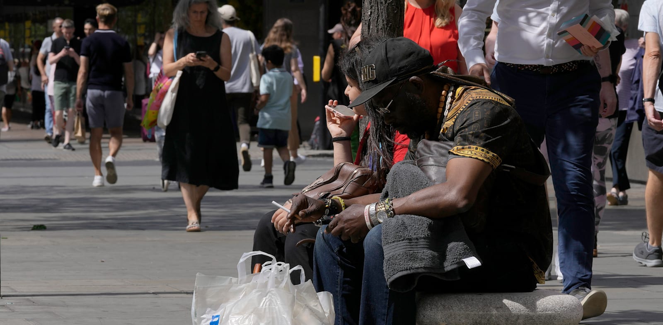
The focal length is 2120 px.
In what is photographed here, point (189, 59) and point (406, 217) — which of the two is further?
point (189, 59)

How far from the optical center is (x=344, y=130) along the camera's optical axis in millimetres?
9437

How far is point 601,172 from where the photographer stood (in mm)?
13727

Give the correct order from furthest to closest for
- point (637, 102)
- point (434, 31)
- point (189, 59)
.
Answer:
point (637, 102) → point (189, 59) → point (434, 31)

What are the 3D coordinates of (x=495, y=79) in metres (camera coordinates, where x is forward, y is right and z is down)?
(10.46, 0.81, -0.41)

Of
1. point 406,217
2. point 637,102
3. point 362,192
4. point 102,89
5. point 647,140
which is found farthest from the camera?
point 102,89

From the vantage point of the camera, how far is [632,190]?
23547mm

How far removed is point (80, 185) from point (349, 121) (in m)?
14.8

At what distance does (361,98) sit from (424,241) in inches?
31.2

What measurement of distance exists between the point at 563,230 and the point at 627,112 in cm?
1060

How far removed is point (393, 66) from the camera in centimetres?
716

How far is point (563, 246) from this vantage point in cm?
993

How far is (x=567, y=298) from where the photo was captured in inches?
273

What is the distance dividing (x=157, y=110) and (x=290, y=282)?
396 inches

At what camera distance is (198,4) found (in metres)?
16.5

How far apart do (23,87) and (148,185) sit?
3493cm

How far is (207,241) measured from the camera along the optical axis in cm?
1562

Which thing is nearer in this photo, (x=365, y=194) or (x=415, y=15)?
(x=365, y=194)

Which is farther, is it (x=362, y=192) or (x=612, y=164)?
(x=612, y=164)

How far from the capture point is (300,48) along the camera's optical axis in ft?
128

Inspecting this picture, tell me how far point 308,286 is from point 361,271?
17.4 inches

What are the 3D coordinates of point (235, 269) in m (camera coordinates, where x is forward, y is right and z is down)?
(12.91, -0.58, 0.65)

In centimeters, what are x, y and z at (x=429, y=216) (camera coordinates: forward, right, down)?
(667, 31, 17)
